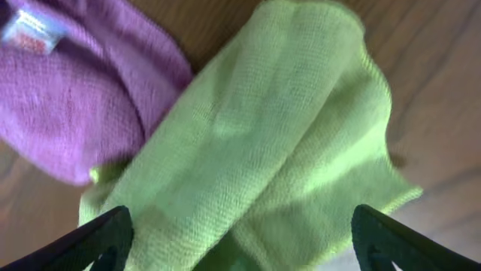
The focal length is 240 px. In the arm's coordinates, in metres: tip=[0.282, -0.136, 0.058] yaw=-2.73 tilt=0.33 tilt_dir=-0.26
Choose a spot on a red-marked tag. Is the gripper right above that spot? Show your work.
Red-marked tag: at (31, 30)
Where the gripper would land: (246, 206)
Error right in the image: about -0.124 m
Error up in the image: about 0.080 m
Image right, in the arm's axes = (cos(yaw), sin(yaw)) = (cos(-2.73), sin(-2.73)) = (-0.916, -0.400)
Image up, in the arm's axes = (-sin(yaw), cos(yaw)) = (0.400, -0.916)
Move = error right * image right + error up * image up = -0.124 * (-0.916, -0.400) + 0.080 * (0.400, -0.916) = (0.146, -0.024) m
Goal = tip + move = (0.282, -0.136) + (0.146, -0.024) = (0.428, -0.160) m
Distance to move = sqrt(0.146^2 + (-0.024)^2) = 0.148 m
Lined up (within 0.02 m)? 0.148 >= 0.02, so no
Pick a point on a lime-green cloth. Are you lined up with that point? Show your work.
Lime-green cloth: at (262, 135)
Where the gripper would land: (246, 206)
Error right in the image: about 0.004 m
Error up in the image: about 0.029 m
Image right, in the arm's axes = (cos(yaw), sin(yaw)) = (cos(-2.73), sin(-2.73)) = (-0.916, -0.400)
Image up, in the arm's axes = (-sin(yaw), cos(yaw)) = (0.400, -0.916)
Move = error right * image right + error up * image up = 0.004 * (-0.916, -0.400) + 0.029 * (0.400, -0.916) = (0.008, -0.028) m
Goal = tip + move = (0.282, -0.136) + (0.008, -0.028) = (0.290, -0.164) m
Distance to move = sqrt(0.008^2 + (-0.028)^2) = 0.029 m
Lined up (within 0.02 m)? 0.029 >= 0.02, so no
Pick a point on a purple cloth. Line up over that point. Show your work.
Purple cloth: at (68, 89)
Where the gripper would land: (246, 206)
Error right in the image: about -0.109 m
Error up in the image: about 0.049 m
Image right, in the arm's axes = (cos(yaw), sin(yaw)) = (cos(-2.73), sin(-2.73)) = (-0.916, -0.400)
Image up, in the arm's axes = (-sin(yaw), cos(yaw)) = (0.400, -0.916)
Move = error right * image right + error up * image up = -0.109 * (-0.916, -0.400) + 0.049 * (0.400, -0.916) = (0.119, -0.001) m
Goal = tip + move = (0.282, -0.136) + (0.119, -0.001) = (0.401, -0.137) m
Distance to move = sqrt(0.119^2 + (-0.001)^2) = 0.119 m
Lined up before the move (within 0.02 m)? 0.119 >= 0.02, so no
